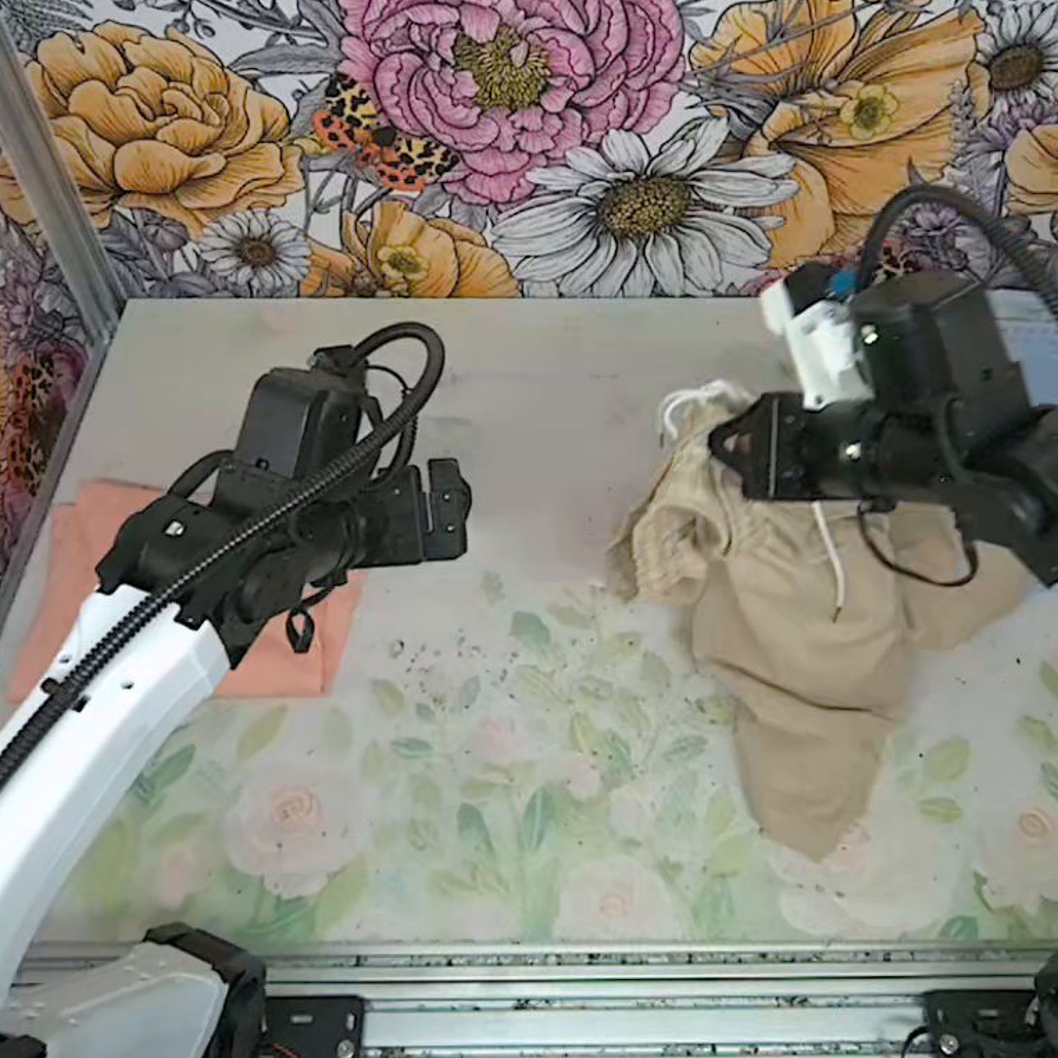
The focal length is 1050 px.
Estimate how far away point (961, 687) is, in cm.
94.0
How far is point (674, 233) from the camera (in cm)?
120.3
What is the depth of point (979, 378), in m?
0.529
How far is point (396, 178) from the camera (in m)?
1.138
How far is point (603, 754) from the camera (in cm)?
89.9
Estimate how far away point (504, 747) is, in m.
0.906
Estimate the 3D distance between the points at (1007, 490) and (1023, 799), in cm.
51.1
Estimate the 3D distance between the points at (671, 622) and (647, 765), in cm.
13.9
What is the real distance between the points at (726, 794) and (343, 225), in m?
0.722
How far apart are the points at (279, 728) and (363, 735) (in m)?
0.073
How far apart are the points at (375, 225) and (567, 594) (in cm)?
48.2
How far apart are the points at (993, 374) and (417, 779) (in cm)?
59.2
